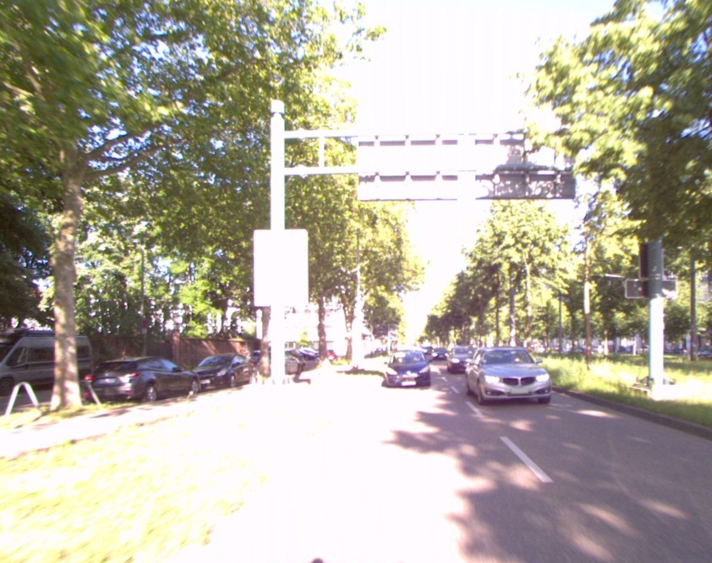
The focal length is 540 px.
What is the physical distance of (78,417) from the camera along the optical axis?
12.7m

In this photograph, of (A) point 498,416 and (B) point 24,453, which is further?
(A) point 498,416

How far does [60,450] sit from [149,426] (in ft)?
10.9

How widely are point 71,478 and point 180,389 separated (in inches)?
455

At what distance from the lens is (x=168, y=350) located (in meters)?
40.2

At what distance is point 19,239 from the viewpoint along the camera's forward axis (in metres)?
30.9

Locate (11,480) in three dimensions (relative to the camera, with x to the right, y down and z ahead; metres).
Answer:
(-3.87, 2.29, 6.38)

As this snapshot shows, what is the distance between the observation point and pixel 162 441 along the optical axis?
345 inches

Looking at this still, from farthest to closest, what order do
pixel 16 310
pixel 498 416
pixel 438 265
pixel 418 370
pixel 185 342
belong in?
pixel 438 265
pixel 185 342
pixel 16 310
pixel 418 370
pixel 498 416

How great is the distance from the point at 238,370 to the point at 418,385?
7329mm

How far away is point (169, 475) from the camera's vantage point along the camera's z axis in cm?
661

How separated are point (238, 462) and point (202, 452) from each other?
1.14 m

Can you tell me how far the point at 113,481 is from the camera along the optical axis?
6094mm

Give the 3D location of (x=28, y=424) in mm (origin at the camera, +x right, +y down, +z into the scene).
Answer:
(-6978, 3175, 12234)

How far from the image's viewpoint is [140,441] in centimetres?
867

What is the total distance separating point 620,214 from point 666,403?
7511 millimetres

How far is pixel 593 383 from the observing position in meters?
14.0

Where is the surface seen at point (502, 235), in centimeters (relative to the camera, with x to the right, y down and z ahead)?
(761, -225, 2724)

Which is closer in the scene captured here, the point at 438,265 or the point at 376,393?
the point at 376,393

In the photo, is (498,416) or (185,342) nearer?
(498,416)

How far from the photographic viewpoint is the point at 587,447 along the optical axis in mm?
8042

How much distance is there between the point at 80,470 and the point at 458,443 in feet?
18.1

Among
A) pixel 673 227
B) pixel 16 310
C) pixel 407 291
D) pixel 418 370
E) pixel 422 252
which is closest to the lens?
pixel 673 227
